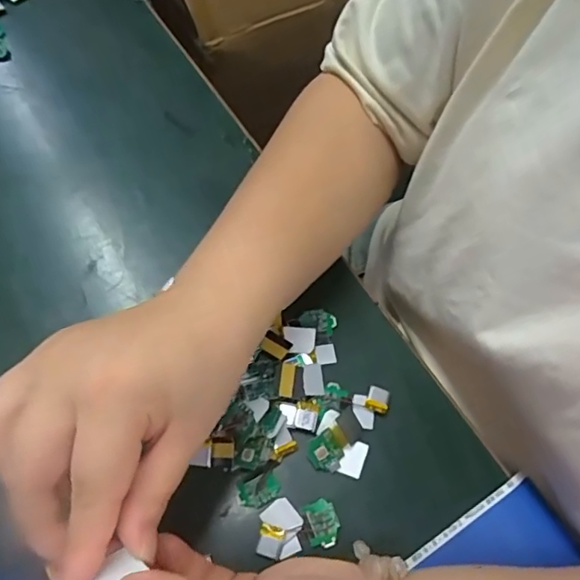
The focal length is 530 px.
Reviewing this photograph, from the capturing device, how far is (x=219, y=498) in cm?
30.6

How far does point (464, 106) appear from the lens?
0.286 metres

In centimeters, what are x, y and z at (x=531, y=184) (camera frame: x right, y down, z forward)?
(10.6, -4.6, 22.6)

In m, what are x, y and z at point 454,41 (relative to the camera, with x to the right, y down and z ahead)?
(0.086, -0.129, 0.276)

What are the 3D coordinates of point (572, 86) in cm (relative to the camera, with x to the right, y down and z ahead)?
(11.9, -8.5, 21.9)

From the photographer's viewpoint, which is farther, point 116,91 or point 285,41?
point 285,41

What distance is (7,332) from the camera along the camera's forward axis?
0.362 meters

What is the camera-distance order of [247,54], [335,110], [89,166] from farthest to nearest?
1. [247,54]
2. [89,166]
3. [335,110]

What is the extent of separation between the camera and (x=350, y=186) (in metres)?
0.329

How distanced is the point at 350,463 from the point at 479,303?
0.130 meters

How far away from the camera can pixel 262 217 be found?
0.303m

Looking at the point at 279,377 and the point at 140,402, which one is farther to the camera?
the point at 279,377

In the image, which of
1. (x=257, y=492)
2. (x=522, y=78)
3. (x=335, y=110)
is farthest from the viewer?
(x=335, y=110)

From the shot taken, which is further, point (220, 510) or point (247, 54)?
point (247, 54)

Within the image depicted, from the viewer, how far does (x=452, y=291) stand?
0.927ft

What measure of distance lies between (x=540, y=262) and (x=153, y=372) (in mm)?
171

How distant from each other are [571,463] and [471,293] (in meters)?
0.096

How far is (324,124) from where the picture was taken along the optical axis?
1.115ft

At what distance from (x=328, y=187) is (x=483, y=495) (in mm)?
210

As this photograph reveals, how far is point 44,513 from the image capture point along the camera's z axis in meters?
0.206

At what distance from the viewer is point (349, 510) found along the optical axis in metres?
0.305

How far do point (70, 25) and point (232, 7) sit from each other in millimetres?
152

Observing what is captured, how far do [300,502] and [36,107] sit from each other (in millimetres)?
380
